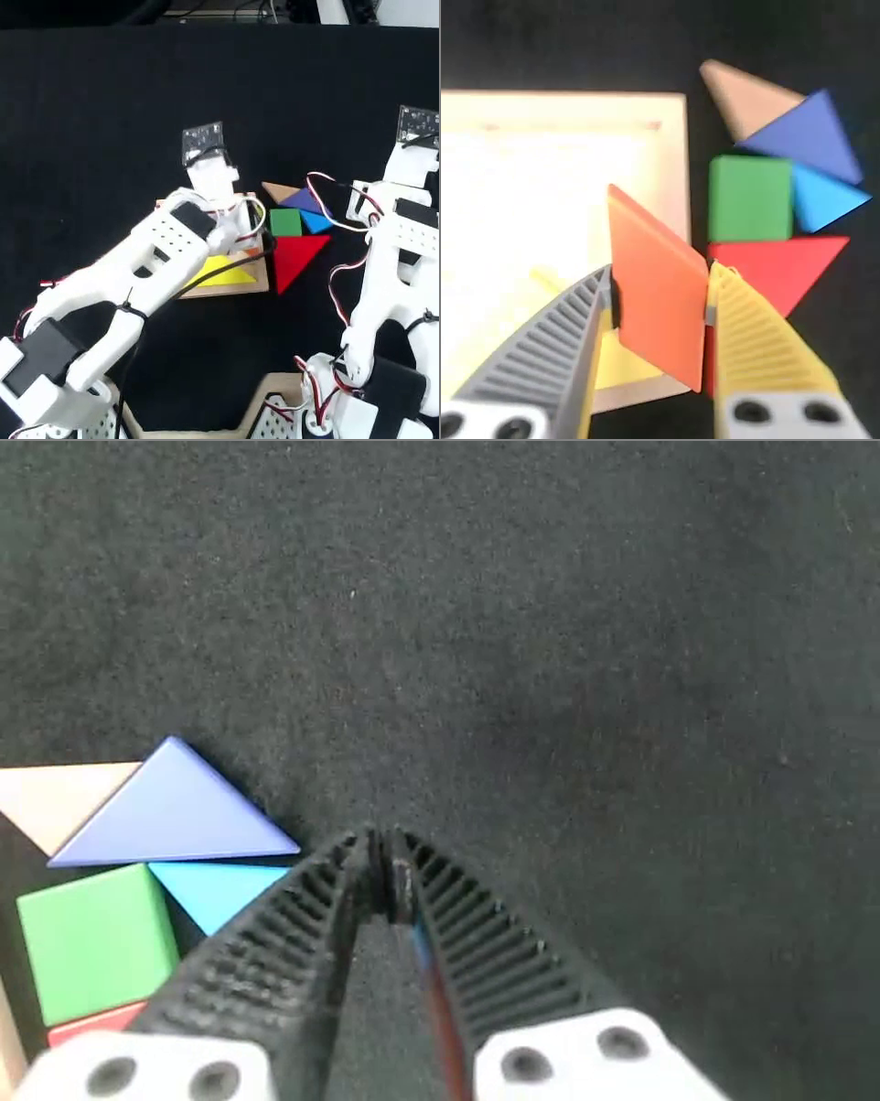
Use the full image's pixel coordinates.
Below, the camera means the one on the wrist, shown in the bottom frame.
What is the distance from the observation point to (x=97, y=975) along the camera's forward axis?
0.561ft

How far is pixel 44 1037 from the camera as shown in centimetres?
17.3

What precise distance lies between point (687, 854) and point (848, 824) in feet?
0.158

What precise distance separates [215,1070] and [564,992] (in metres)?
0.046

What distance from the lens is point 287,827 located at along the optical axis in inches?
7.18

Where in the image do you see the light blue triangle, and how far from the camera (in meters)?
[220,890], 0.174 meters

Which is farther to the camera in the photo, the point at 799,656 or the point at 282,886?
the point at 799,656

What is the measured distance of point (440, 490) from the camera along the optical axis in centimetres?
19.2

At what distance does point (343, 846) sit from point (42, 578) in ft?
0.450

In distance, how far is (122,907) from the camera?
17.3 cm

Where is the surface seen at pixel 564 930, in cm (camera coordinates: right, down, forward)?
(3.8, 4.9, 18.1)

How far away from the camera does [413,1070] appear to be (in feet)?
0.580

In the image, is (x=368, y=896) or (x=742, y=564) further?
(x=742, y=564)

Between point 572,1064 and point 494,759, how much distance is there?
0.386ft

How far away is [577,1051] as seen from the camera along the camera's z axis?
0.244 feet

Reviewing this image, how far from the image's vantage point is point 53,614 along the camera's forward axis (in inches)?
7.34

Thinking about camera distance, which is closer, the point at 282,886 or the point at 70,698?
the point at 282,886

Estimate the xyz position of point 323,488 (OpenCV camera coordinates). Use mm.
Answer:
(-33, -83, 191)
